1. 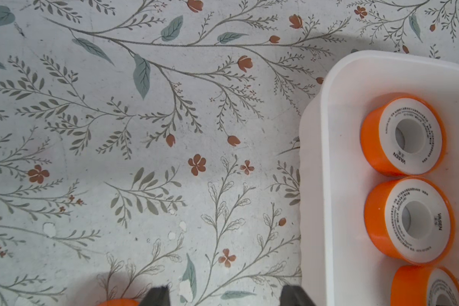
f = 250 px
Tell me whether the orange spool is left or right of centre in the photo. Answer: right
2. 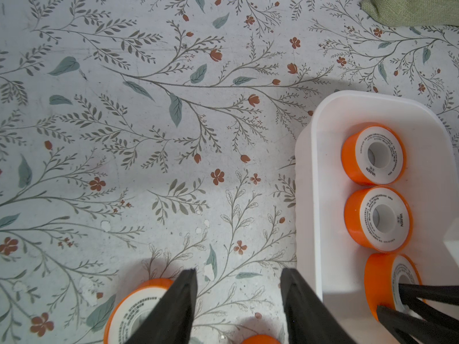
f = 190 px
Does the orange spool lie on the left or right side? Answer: right
